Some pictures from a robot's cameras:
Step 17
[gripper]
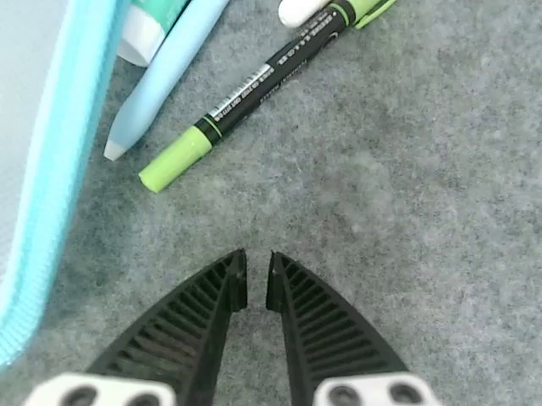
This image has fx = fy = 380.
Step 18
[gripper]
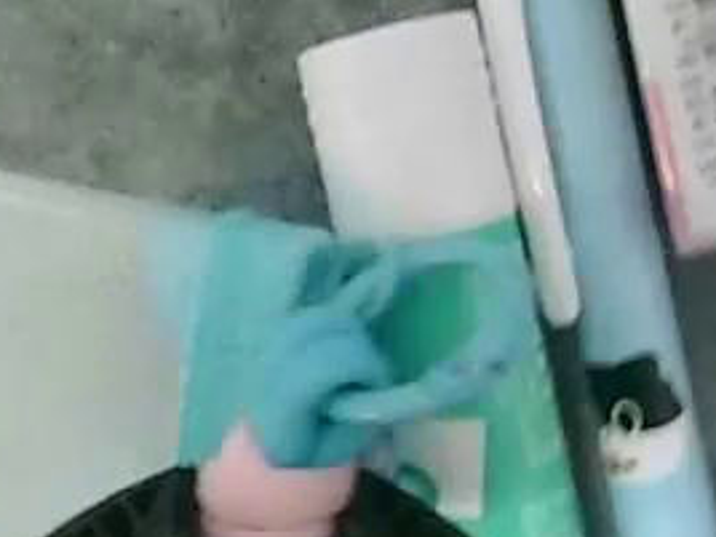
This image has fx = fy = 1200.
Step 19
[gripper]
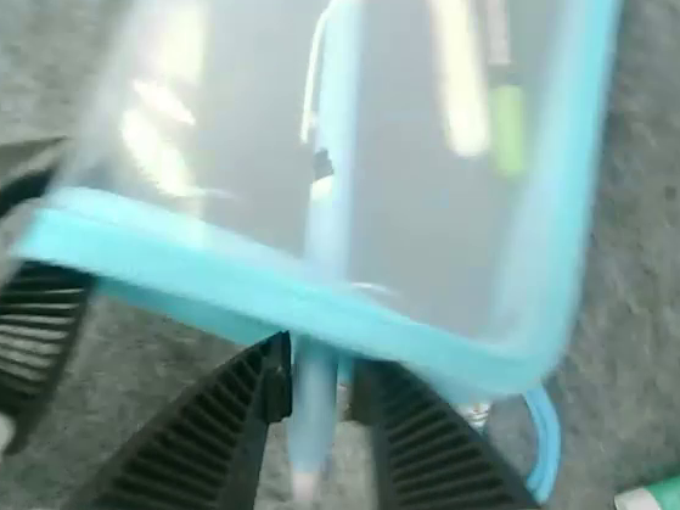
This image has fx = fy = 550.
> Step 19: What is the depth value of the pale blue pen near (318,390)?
0.131 metres
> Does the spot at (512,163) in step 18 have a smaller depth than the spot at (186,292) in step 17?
No
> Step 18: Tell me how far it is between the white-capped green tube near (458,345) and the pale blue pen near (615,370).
0.019 metres
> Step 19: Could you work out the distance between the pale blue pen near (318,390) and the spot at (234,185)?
0.095 metres
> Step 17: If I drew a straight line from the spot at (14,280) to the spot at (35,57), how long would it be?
0.082 metres
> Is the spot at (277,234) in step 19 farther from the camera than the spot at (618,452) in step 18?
Yes
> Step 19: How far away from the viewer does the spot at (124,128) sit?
0.208 metres
